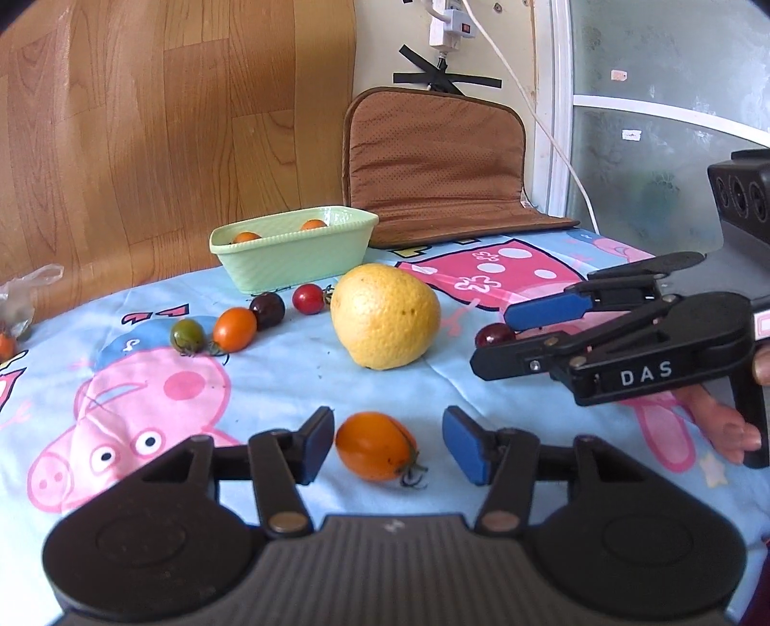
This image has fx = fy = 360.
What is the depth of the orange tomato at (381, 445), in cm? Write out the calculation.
True size ≈ 2.8 cm
Opposite edges: (376, 481), (386, 414)
Size in pixels = √((386 - 376)² + (481 - 414)²) = 68 px
Distance from the camera = focal length × true size / size in pixels = 360 × 2.8 / 68 = 14.8 cm
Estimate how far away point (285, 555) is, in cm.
4.8
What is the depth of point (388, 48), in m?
0.43
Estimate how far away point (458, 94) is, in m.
0.52
